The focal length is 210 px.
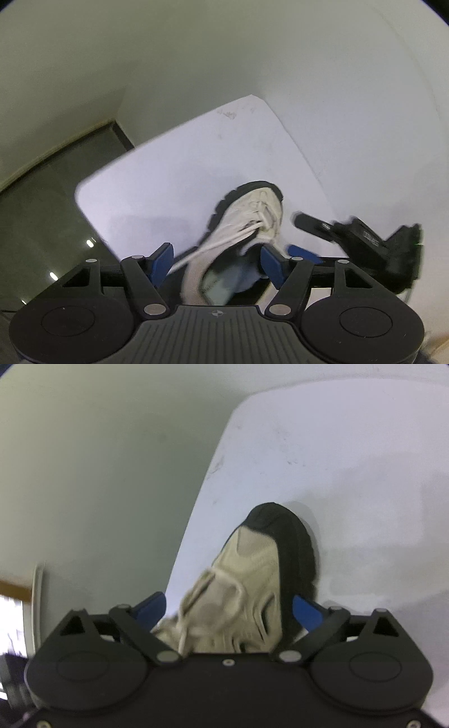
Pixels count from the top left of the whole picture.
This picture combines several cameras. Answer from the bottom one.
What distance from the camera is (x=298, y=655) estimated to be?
57 millimetres

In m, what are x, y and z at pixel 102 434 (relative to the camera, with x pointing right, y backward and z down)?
(-0.316, -0.384, -0.302)

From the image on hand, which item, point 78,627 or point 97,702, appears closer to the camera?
point 97,702

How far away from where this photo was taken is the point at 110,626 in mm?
79

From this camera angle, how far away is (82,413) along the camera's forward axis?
1.006 feet

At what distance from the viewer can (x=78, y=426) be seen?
0.33m

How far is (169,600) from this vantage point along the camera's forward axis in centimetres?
37.5

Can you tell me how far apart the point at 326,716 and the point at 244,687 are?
2.3 cm

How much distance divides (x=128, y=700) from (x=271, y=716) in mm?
35

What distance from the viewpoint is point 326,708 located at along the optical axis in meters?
0.04

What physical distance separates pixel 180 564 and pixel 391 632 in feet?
1.17

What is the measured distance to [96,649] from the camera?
5.3 centimetres

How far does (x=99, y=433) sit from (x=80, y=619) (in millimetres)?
521

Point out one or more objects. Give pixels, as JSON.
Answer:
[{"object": "shoe", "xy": [252, 582]}]

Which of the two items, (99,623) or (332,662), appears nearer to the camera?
(332,662)

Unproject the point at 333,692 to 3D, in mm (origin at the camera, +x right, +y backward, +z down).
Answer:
(27, -41, 36)

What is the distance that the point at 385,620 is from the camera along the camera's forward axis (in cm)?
7.2
